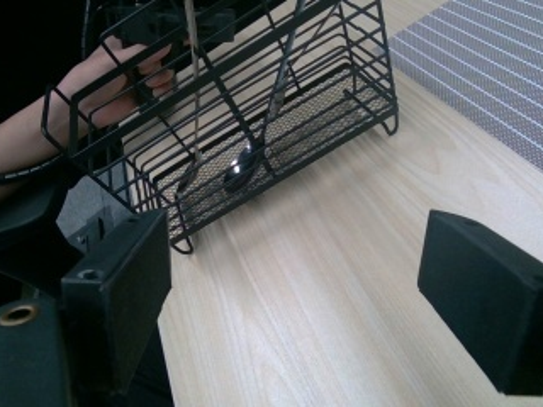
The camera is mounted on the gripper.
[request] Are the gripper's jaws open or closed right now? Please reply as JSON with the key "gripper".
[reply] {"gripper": "open"}
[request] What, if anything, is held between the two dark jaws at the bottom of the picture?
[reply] nothing
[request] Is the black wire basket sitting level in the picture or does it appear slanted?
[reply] slanted
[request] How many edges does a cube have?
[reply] twelve edges
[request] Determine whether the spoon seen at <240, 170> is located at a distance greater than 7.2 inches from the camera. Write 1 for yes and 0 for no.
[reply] 1
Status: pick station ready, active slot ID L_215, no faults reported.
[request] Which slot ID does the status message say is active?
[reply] The active slot ID is L_215.
